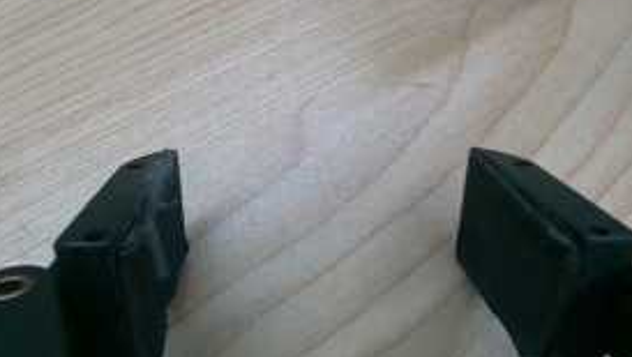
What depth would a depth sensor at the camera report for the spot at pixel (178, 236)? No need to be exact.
9 cm
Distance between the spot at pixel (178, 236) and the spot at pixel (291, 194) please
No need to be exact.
3 cm
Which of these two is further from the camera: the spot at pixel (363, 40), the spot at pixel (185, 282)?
The spot at pixel (363, 40)
